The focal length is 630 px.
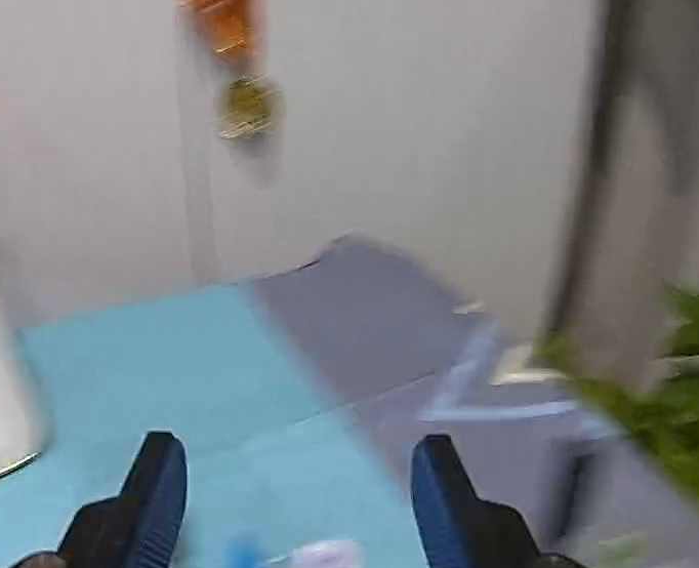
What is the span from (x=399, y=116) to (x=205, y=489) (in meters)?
0.511

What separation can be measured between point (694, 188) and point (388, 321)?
1.904ft

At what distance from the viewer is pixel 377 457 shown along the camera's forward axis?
14.53 inches

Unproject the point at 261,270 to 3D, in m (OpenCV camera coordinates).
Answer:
(-0.104, -0.017, 0.747)

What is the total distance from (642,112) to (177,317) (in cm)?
72.0

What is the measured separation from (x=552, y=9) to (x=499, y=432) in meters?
0.582

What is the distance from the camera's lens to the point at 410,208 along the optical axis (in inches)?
31.05

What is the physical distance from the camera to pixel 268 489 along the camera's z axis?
0.343 m

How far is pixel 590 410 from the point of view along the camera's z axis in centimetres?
40.9

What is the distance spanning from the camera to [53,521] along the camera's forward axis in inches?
12.05

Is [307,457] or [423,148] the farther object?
[423,148]

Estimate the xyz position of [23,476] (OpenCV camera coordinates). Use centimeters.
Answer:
(-19.6, 11.6, 33.1)

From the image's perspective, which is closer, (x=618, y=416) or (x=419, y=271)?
(x=419, y=271)

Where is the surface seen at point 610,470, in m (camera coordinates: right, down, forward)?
(0.166, 0.116, 0.362)

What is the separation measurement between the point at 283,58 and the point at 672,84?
54.8 cm

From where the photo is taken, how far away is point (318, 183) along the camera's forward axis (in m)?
0.721

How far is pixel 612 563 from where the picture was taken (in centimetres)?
30.0

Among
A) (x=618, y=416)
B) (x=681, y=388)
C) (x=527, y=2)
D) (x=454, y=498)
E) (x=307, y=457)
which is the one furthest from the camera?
(x=527, y=2)

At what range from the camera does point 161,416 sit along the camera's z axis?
0.387 meters

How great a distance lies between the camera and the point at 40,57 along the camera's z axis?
0.525m

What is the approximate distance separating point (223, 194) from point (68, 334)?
274 mm

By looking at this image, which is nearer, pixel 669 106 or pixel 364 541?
pixel 364 541

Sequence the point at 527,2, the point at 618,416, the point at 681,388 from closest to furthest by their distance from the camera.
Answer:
the point at 681,388 < the point at 618,416 < the point at 527,2
